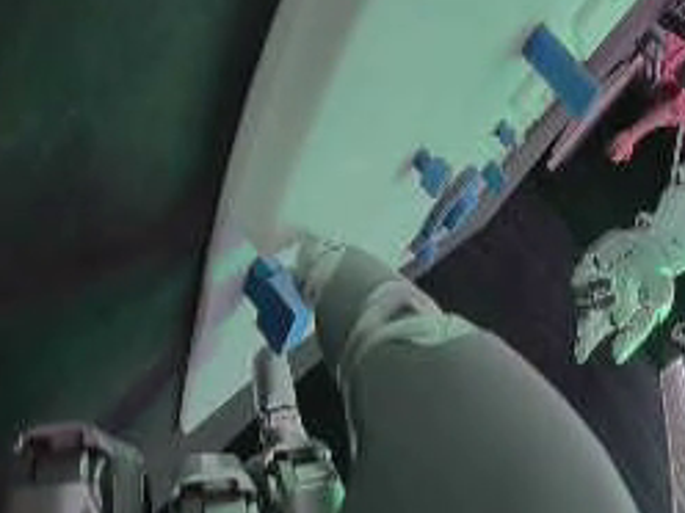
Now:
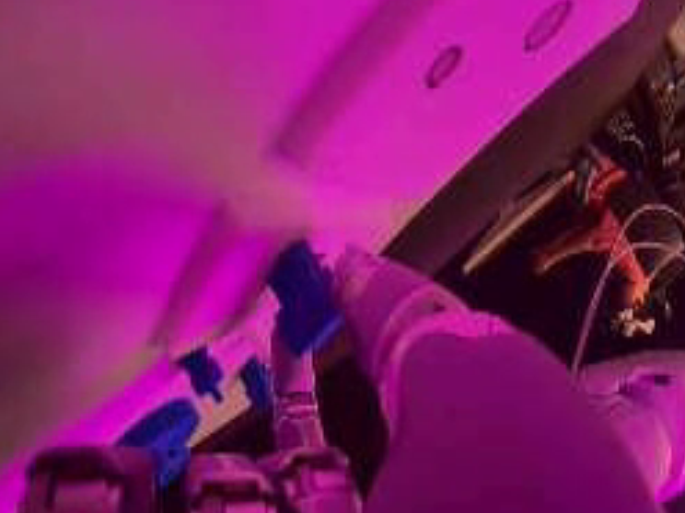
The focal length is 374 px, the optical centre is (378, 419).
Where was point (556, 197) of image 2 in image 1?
[630, 80]
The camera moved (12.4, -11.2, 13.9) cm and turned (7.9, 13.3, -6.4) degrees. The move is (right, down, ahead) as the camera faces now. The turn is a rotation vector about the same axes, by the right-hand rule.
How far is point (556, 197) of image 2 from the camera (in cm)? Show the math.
Match in image 1: (630, 80)
Lens distortion: too large to triangulate
Depth by eye ≈ 129.1 cm
